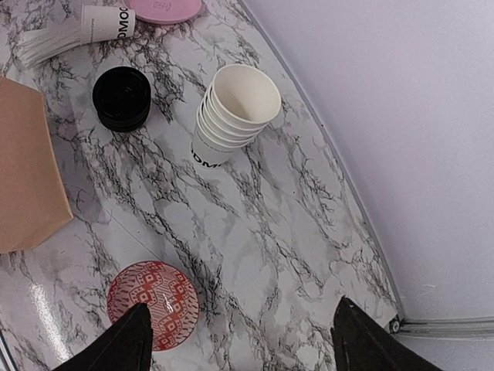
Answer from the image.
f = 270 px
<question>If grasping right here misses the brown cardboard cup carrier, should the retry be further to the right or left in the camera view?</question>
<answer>left</answer>
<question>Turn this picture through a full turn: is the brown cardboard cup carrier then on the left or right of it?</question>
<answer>left</answer>
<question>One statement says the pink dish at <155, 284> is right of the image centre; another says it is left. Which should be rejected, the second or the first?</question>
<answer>the first</answer>
